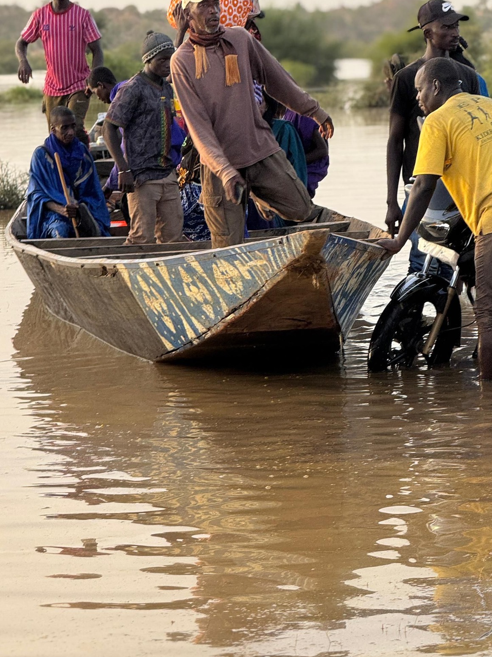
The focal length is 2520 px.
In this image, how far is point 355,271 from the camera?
1232cm

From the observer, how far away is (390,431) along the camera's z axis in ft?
34.6

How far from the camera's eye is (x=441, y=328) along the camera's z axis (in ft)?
41.4

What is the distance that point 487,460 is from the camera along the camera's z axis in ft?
31.2

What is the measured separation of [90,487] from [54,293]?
6.63 meters

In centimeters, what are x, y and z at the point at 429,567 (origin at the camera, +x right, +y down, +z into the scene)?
(54, 70, 742)

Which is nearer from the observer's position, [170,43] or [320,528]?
[320,528]

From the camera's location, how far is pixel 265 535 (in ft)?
26.6

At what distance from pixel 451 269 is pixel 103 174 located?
35.2ft

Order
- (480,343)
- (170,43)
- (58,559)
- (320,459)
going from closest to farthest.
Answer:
(58,559), (320,459), (480,343), (170,43)

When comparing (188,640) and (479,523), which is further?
(479,523)

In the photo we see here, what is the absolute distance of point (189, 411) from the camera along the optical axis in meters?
11.7

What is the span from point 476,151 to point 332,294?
57.5 inches

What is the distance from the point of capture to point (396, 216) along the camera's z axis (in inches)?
524

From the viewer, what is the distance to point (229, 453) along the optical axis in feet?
33.3

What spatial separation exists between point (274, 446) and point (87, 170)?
7.74 meters

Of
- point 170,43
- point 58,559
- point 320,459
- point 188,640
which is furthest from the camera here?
point 170,43

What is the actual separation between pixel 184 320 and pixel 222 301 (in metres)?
0.57

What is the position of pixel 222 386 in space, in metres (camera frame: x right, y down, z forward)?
(-0.12, 0.29, 12.62)

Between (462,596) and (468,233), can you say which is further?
(468,233)

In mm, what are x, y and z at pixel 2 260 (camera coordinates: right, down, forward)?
(-2167, -600, 22424)

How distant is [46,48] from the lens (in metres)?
21.6

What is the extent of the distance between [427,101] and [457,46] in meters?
2.10
